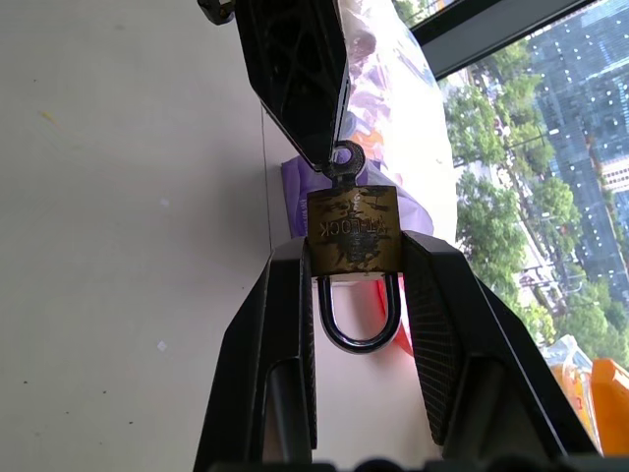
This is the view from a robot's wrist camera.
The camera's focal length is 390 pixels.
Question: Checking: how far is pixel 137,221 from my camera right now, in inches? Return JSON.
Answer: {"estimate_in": 9.5}

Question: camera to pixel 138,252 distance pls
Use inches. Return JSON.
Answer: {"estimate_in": 9.3}

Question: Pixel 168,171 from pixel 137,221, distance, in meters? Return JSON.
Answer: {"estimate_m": 0.047}

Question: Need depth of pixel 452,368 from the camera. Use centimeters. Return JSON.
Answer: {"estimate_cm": 6.3}

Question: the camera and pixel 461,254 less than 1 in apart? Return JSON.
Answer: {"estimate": false}

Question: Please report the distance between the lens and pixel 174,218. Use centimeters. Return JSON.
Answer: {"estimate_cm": 26.3}

